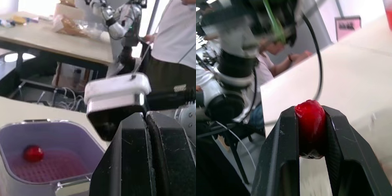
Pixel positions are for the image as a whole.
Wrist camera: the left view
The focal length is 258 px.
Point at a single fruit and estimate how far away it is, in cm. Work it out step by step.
Position in the image: (32, 153)
Opposite edges: (23, 153), (43, 153)
Apparent span = 43 - 23 = 20 px
Physical span ~ 3.1 cm
Distance = focal length * physical span / apparent span = 258 * 3.1 / 20 = 40.0 cm
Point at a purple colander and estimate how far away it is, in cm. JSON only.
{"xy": [58, 166], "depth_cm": 41.5}
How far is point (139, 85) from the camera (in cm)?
16.4
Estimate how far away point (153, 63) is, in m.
1.110
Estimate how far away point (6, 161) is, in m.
0.316
